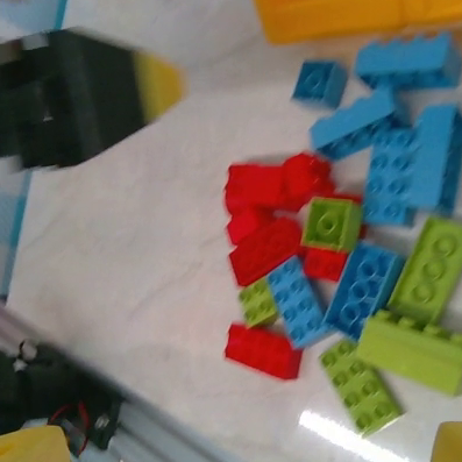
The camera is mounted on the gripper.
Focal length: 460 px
Query: If the image were displayed upside down on a monitor, which of the lime green lego seen at (371, 406) or the lime plastic brick seen at (445, 247) would a viewer see further down the screen?
Result: the lime plastic brick
Query: To put a marker next to the blue brick seen at (371, 270) on the side nearest the lime plastic brick seen at (445, 247), should it go on the left or right of the blue brick seen at (371, 270) in the photo?
Result: right
Query: If pixel rows were numbered from the bottom of the photo upward, which of the lime plastic brick seen at (445, 247) or the lime green lego seen at (371, 406) would sit on a higher-numbered row?
Result: the lime plastic brick
Query: To stack the lime plastic brick seen at (445, 247) on top of the lime green lego seen at (371, 406), which way across the picture must the lime plastic brick seen at (445, 247) be moved, right or left?
Result: left
